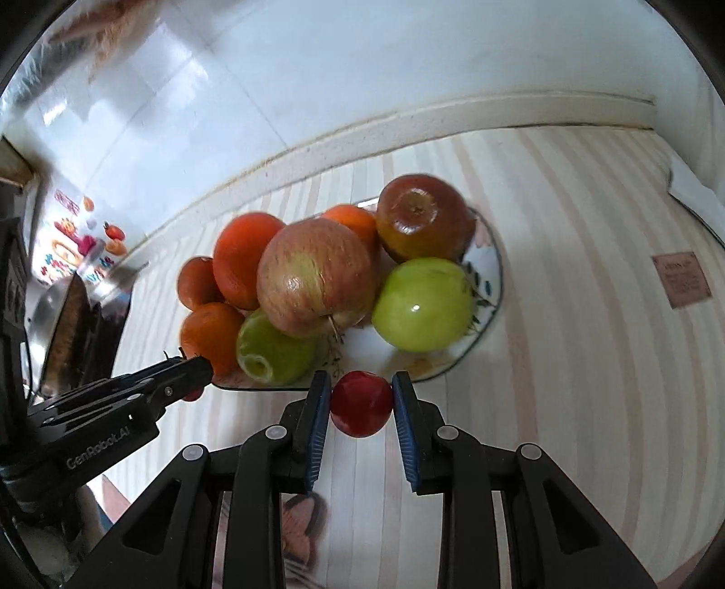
[request] Identify the one closer to the camera: point [181, 388] or point [307, 370].
[reply] Point [181, 388] is closer to the camera.
[request] Find the depth of point [400, 336]. A rough figure will do.
[reply] 6 in or so.
[request] How far from point [181, 388] is point [307, 370]? A rough figure will do.
[reply] They're about 3 in apart.
[request] What is the depth value of point [157, 253]? A rough figure will do.
[reply] I'd estimate 19 in.
[request] Find the depth of point [259, 221]. A rough figure will do.
[reply] Point [259, 221] sits about 8 in away.
[request] What is the Euclidean distance between point [157, 253] and point [400, 336]? A rough figure will do.
[reply] 22 in or so.
